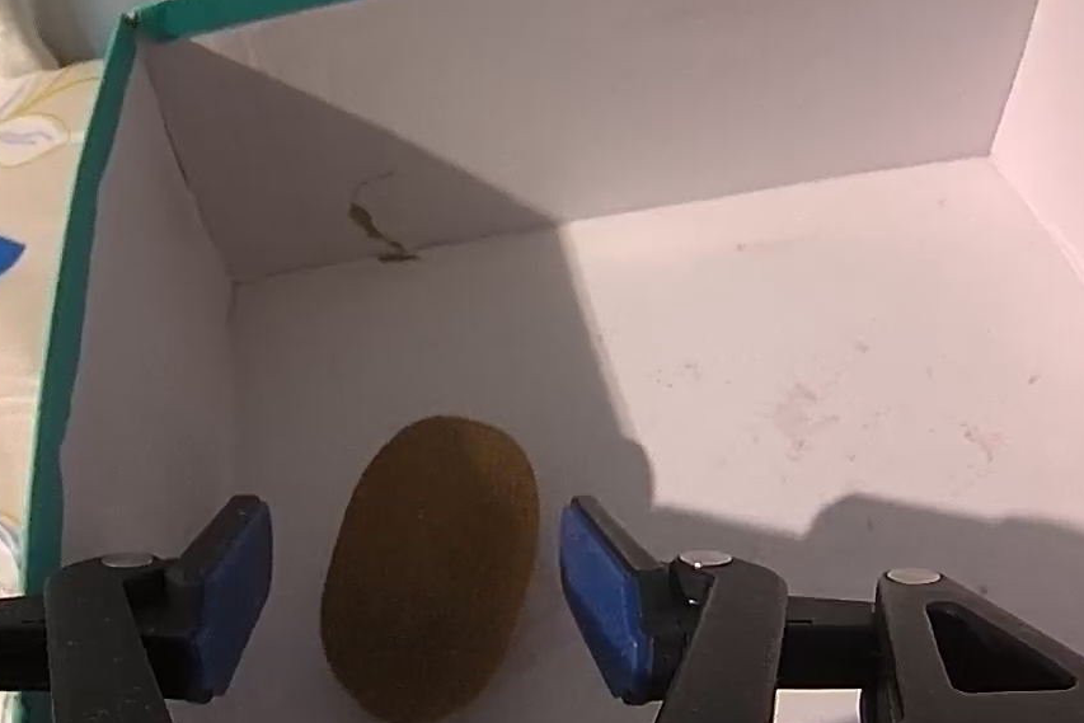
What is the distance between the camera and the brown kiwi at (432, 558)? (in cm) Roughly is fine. 20
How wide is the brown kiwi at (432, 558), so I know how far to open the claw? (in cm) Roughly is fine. 4
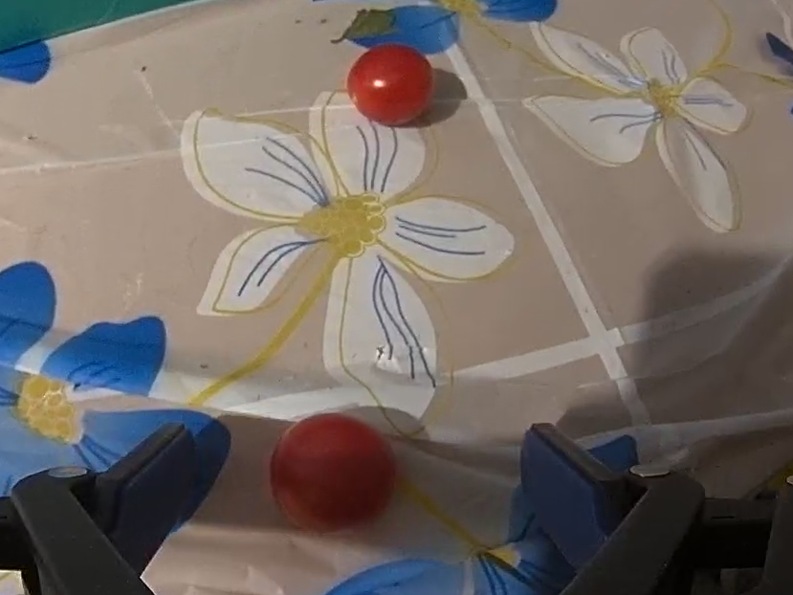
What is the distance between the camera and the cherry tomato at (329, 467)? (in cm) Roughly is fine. 15
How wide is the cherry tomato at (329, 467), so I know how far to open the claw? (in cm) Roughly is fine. 3
